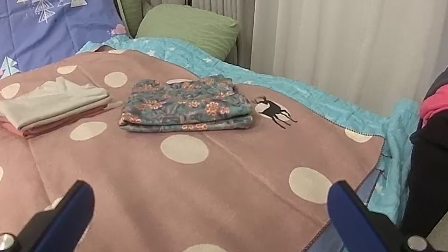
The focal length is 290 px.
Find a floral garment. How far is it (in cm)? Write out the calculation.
Pixel: (207, 104)
Edges: (123, 108), (248, 100)
Size in the image = √((248 - 123)² + (108 - 100)²) = 125 px
Real size ≈ 21.3 cm
Depth = focal length · real size / size in the image = 290 · 21.3 / 125 = 49.4 cm
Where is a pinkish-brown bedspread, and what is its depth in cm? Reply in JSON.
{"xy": [199, 220], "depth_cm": 30.4}
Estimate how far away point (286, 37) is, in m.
1.049
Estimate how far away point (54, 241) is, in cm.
7.5
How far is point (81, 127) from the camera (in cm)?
46.0
